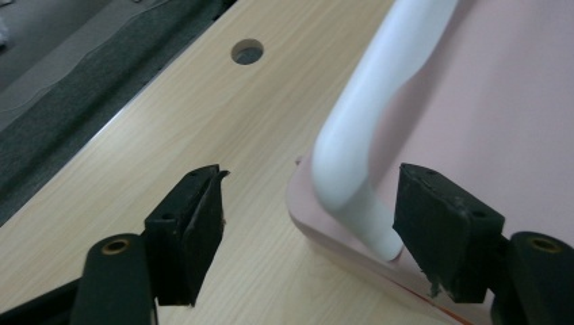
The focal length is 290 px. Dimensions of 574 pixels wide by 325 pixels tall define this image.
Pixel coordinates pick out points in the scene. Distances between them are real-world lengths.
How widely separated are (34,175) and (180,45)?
2.529ft

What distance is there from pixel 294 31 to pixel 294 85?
98 millimetres

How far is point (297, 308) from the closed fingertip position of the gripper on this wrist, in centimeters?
23.2

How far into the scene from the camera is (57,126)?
3.863 ft

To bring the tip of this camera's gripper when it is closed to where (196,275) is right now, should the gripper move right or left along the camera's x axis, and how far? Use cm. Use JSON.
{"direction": "left", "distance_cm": 3.3}

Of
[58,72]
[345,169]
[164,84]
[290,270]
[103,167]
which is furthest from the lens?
[58,72]

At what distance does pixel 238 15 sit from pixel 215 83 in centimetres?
13.1

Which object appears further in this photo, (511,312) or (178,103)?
(178,103)

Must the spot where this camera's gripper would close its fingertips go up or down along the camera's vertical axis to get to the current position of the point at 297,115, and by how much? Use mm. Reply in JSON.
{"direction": "up", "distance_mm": 68}

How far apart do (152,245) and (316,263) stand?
266 mm

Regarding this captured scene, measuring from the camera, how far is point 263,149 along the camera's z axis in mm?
369

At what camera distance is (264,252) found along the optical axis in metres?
0.322

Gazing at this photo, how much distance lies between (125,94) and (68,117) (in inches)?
9.58

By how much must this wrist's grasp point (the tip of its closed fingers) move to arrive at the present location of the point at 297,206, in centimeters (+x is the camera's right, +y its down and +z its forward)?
(-0.3, 2.0, 7.4)

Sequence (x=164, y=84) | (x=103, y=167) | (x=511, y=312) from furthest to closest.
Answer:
(x=164, y=84)
(x=103, y=167)
(x=511, y=312)

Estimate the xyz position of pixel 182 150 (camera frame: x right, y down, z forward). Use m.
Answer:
(-0.136, -0.015, 0.381)

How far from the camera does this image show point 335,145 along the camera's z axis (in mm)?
109

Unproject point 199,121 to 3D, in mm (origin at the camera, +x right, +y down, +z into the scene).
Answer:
(-118, -56, 395)

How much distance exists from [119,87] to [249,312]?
123.3cm

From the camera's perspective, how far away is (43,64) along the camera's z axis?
1323mm

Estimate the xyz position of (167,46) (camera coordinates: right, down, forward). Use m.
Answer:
(-0.532, -0.515, 1.297)

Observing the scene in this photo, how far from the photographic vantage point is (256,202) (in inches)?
13.56

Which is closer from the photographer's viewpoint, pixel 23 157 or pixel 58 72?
pixel 23 157

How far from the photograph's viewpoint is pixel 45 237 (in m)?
0.356

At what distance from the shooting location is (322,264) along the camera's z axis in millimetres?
311

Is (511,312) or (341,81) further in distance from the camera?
(341,81)

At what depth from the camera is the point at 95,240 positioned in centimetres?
34.9
